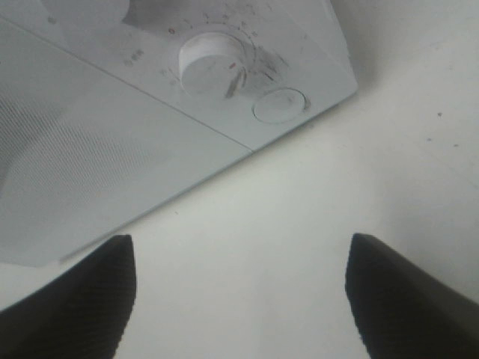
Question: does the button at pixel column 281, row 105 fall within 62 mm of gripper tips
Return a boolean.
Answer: false

